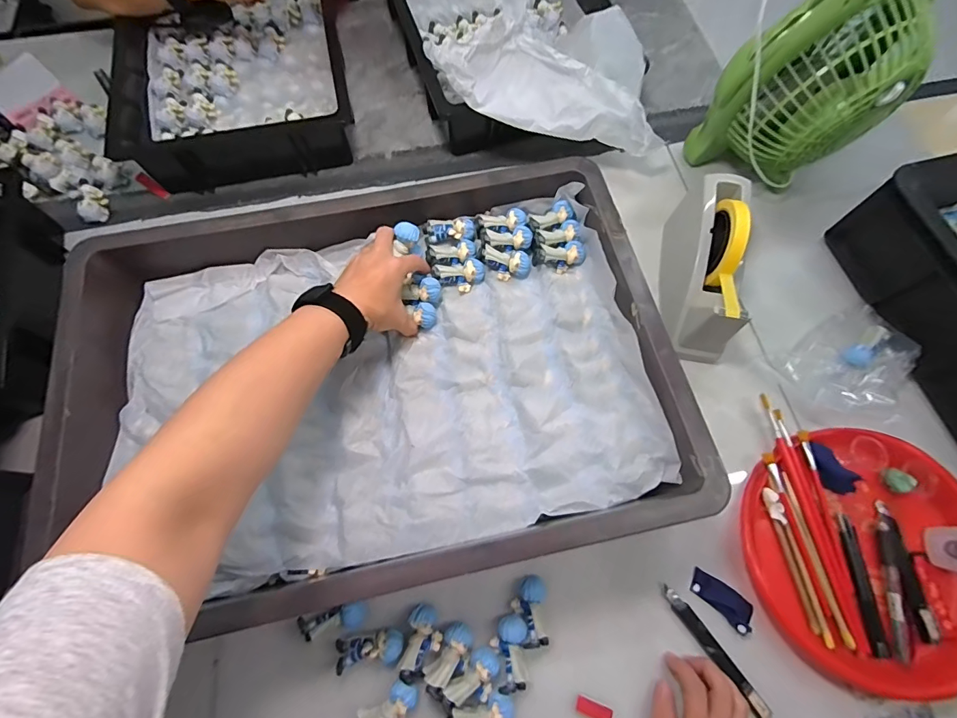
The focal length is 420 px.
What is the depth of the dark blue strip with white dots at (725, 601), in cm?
44.4
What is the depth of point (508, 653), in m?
0.404
